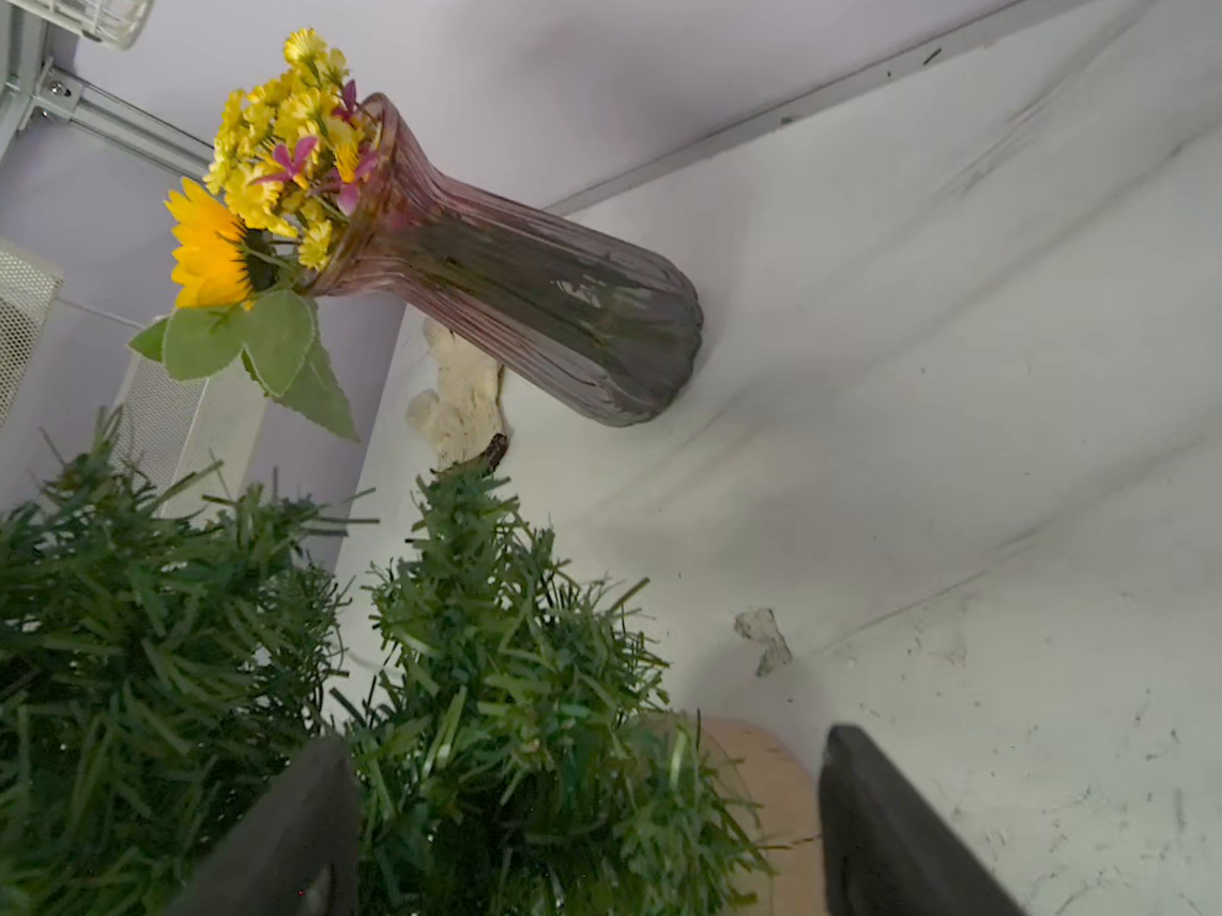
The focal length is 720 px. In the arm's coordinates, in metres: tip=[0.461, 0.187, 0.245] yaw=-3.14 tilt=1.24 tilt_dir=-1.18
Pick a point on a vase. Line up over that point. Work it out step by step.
Vase: pixel (564, 300)
Where the gripper would land: (1131, 843)
Error right in the image ≈ -0.152 m
Error up in the image ≈ 0.230 m
Image right, in the arm's axes = (cos(yaw), sin(yaw)) = (cos(-3.14), sin(-3.14)) = (-1.000, -0.002)
Image up, in the arm's axes = (-sin(yaw), cos(yaw)) = (0.002, -1.000)
Move = error right * image right + error up * image up = -0.152 * (-1.000, -0.002) + 0.230 * (0.002, -1.000) = (0.152, -0.230) m
Goal = tip + move = (0.461, 0.187) + (0.152, -0.230) = (0.613, -0.043) m
Distance to move = sqrt(0.152^2 + (-0.230)^2) = 0.276 m
Lined up to begin with (within 0.02 m)? 0.276 >= 0.02, so no
